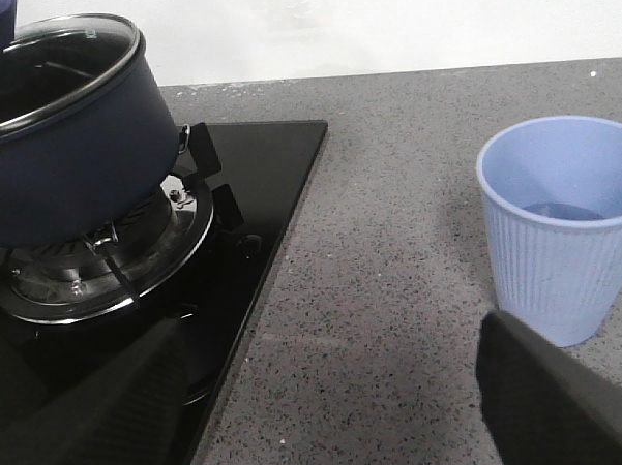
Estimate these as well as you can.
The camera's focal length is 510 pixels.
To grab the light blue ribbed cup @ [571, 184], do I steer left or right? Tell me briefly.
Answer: Hmm, right.
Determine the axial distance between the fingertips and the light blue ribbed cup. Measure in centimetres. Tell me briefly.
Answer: 16.9 cm.
